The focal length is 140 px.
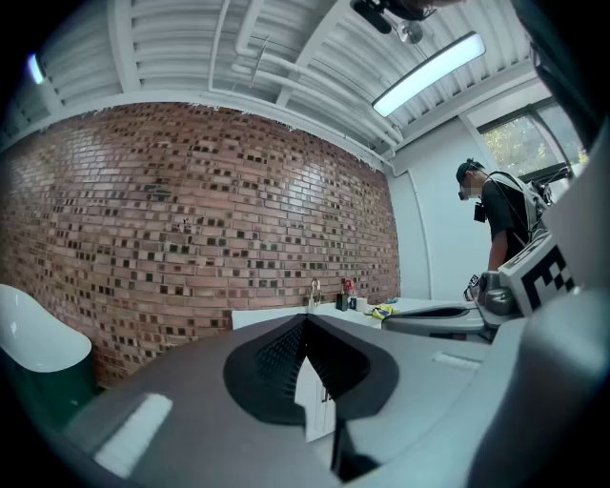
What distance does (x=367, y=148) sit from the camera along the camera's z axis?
1.553 metres

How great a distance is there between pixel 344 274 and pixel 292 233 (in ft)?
1.887

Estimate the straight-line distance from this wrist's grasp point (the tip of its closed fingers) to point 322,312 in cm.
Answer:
96.3

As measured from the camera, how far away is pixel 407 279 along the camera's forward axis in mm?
1556

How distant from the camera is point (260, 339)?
0.069 meters

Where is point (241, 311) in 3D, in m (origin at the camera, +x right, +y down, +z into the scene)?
(-0.382, 0.411, 0.787)

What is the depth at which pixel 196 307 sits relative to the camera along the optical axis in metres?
0.671

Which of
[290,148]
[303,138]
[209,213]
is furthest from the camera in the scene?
[303,138]

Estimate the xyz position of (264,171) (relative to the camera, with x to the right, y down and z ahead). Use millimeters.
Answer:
(-307, -560, 1013)

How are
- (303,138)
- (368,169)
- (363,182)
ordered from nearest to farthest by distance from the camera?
(303,138) → (363,182) → (368,169)

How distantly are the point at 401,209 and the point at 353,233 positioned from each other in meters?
1.026

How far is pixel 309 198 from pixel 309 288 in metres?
0.716

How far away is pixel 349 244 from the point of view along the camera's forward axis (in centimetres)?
128.2

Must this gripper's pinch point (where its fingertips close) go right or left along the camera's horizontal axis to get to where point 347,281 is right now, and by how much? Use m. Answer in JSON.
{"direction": "right", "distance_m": 0.339}

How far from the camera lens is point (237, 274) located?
81.7 centimetres

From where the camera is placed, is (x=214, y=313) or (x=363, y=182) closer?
(x=214, y=313)

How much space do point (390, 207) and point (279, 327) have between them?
7.149 feet

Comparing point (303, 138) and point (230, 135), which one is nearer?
point (230, 135)

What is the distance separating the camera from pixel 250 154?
98.0 centimetres

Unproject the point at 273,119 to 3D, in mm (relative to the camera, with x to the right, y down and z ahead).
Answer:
(-312, -1239, 1149)

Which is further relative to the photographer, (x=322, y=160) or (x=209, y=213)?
(x=322, y=160)

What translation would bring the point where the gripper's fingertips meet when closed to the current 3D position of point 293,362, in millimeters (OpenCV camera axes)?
(-16, 29, -28)

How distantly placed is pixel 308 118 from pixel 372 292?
188.5 centimetres

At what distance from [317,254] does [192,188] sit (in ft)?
3.291

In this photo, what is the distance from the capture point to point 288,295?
0.942 meters

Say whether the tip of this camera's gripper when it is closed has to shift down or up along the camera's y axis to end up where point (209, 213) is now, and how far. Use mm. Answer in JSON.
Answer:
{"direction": "up", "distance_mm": 246}

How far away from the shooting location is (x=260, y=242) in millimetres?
918
